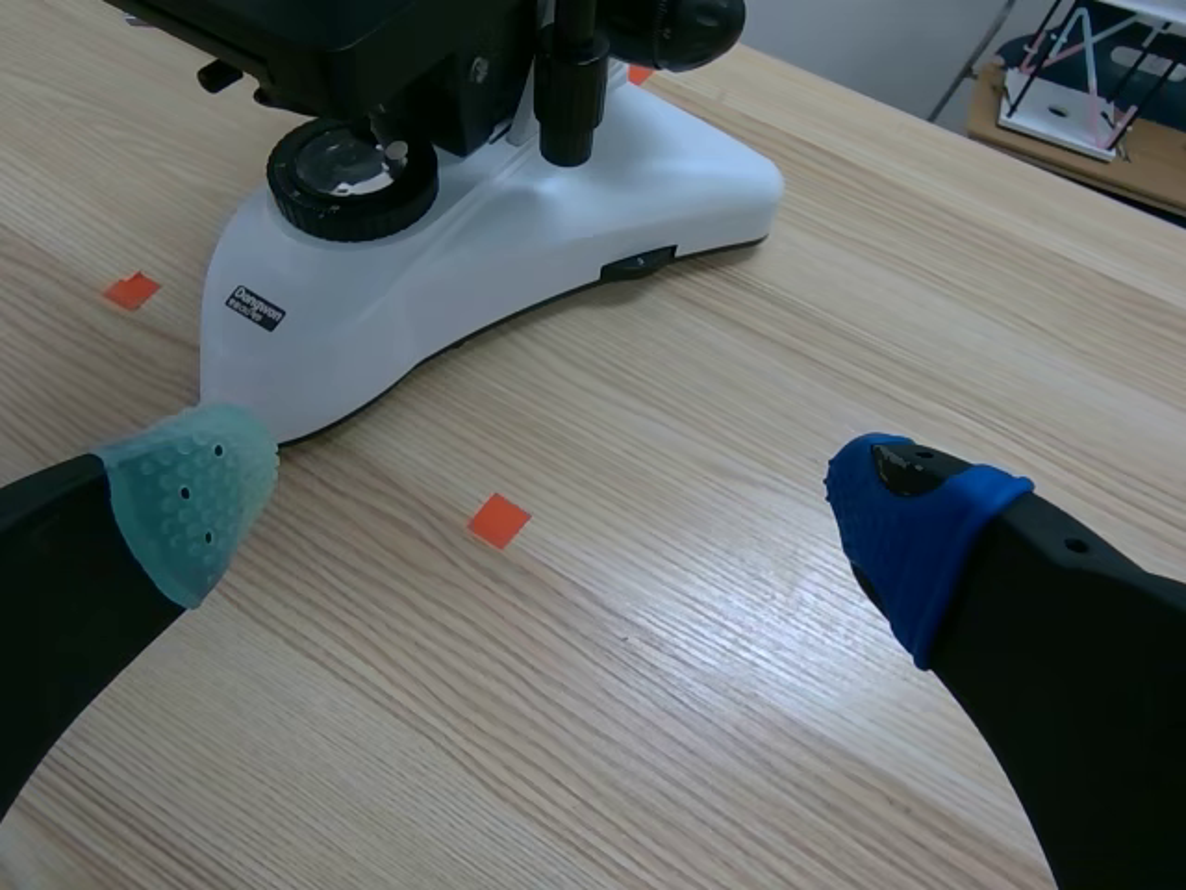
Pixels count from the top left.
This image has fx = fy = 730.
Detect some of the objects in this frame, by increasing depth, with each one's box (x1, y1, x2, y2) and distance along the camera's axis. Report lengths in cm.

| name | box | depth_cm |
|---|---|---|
| orange tape square | [469, 495, 532, 549] | 30.1 |
| white and black microscope | [109, 0, 784, 441] | 30.8 |
| orange tape square | [104, 271, 161, 312] | 34.0 |
| white metal stand | [999, 0, 1186, 161] | 102.4 |

